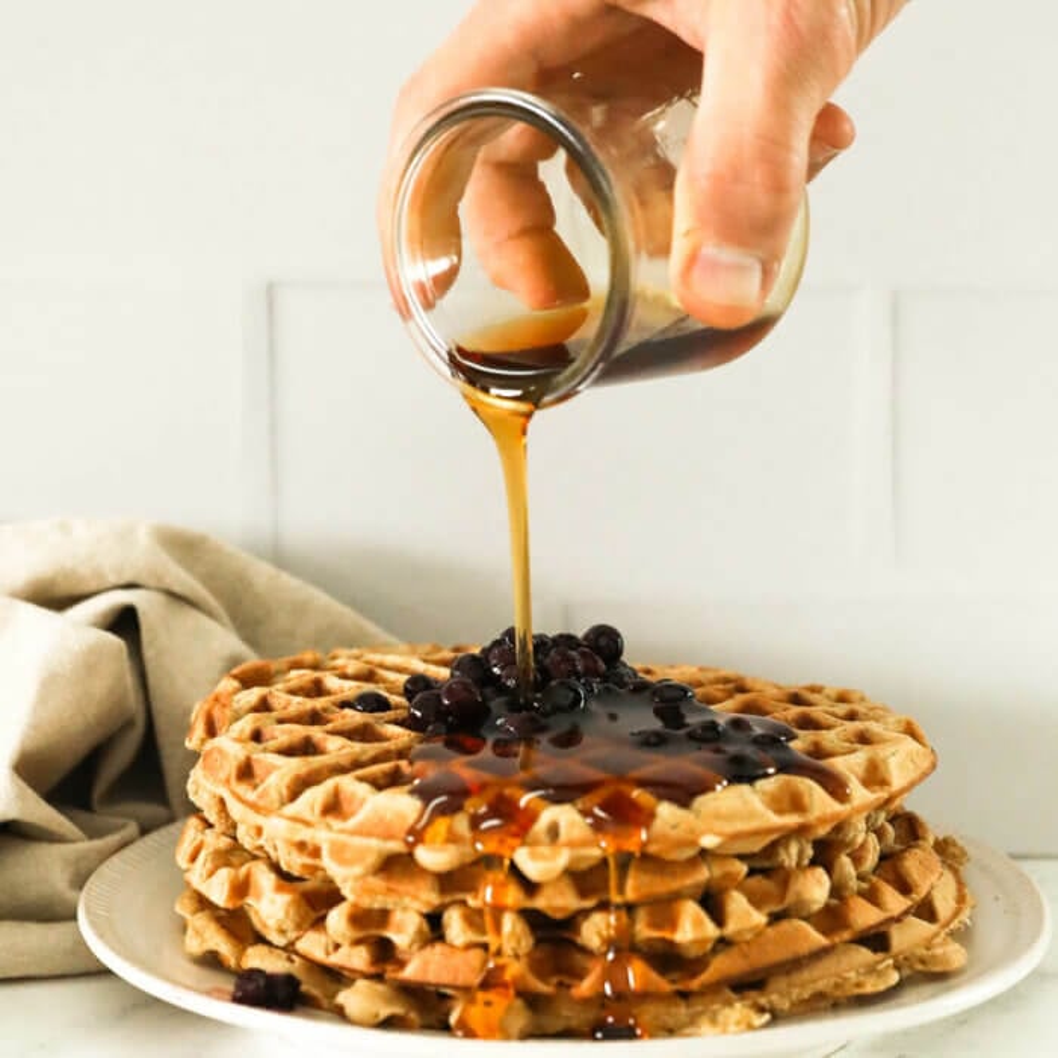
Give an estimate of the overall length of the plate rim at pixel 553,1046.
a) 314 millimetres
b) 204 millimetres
b)
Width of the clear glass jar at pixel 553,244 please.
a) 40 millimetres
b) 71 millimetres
b)
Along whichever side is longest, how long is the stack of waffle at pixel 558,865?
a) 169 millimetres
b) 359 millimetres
a)
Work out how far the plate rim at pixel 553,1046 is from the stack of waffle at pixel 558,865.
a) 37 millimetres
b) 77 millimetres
a)
